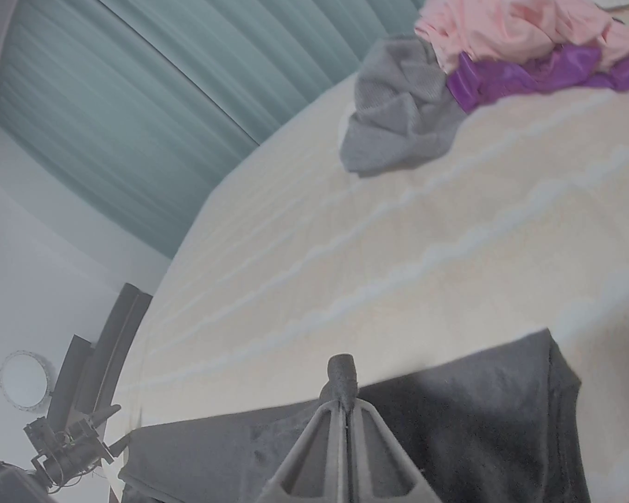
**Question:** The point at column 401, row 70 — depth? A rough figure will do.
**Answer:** Approx. 21cm.

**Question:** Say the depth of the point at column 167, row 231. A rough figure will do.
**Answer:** Approx. 213cm.

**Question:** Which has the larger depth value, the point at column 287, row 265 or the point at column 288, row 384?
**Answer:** The point at column 287, row 265.

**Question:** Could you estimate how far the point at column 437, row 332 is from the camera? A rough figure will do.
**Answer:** Approx. 12cm.

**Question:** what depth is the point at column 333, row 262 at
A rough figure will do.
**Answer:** Approx. 22cm.

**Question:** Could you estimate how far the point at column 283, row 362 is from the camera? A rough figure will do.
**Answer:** Approx. 19cm.

